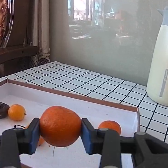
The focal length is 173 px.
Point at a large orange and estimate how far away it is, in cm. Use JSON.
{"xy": [60, 126], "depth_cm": 12.2}
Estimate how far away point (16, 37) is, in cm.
71.5
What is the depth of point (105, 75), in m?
0.62
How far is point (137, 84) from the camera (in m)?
0.55
